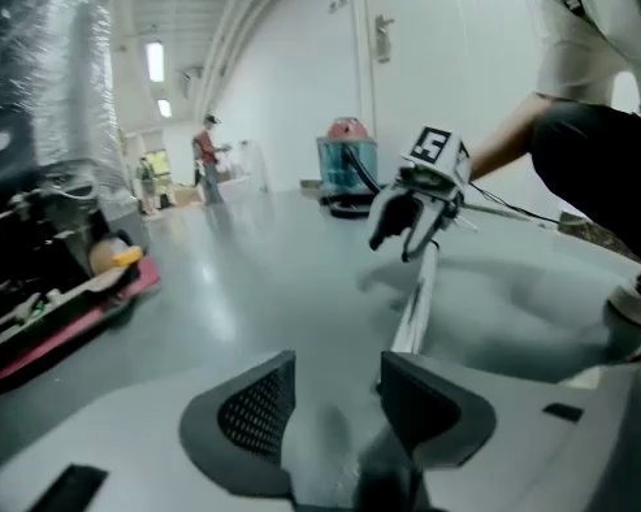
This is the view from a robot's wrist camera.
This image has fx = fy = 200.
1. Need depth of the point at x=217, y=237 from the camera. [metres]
Approx. 0.736 metres
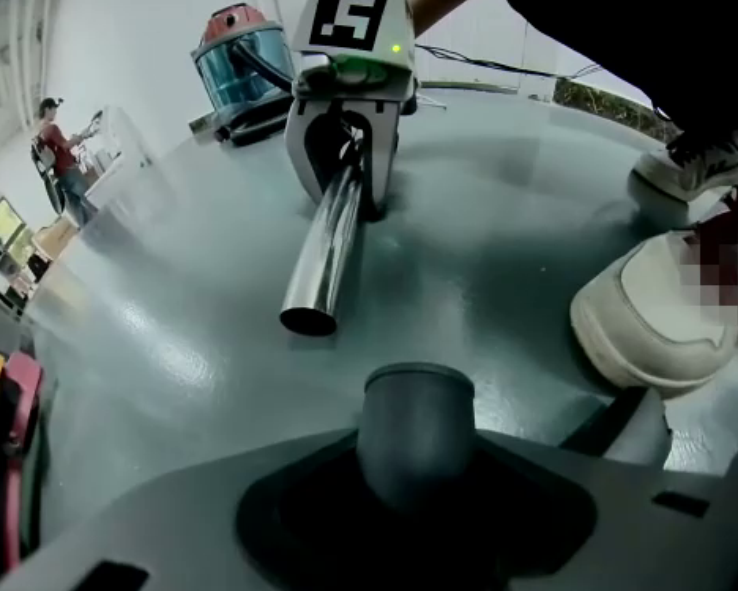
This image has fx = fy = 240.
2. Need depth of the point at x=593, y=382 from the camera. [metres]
Approx. 0.097 metres
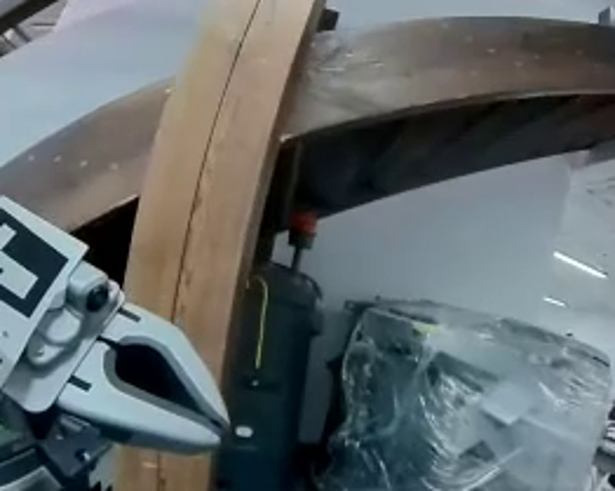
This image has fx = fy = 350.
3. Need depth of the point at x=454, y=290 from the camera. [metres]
Approx. 1.933 metres
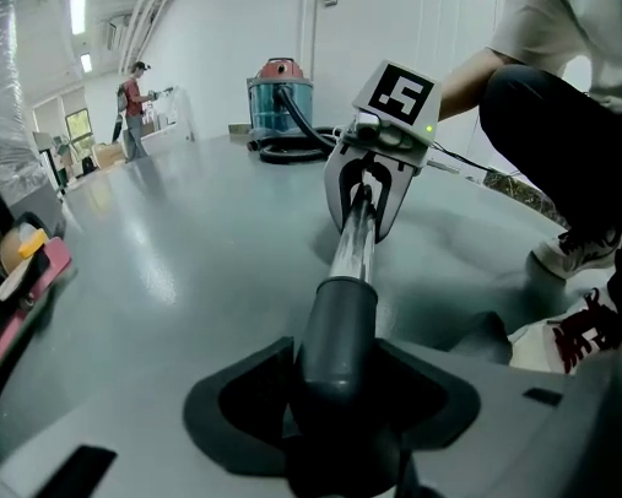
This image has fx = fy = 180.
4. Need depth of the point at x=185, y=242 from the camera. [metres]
Approx. 0.294 metres
